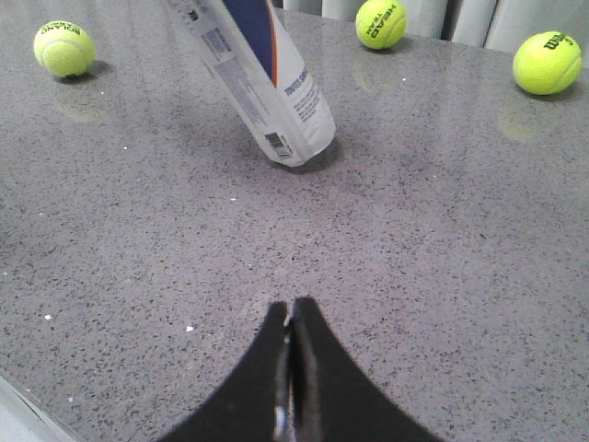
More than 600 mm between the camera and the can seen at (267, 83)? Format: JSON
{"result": false}
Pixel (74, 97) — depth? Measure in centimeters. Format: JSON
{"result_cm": 54.7}
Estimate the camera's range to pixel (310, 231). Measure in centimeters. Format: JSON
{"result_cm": 37.3}
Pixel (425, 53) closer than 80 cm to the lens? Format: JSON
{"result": true}
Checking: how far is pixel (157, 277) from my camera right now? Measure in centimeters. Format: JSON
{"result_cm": 34.3}
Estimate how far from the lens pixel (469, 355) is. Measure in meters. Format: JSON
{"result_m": 0.289}
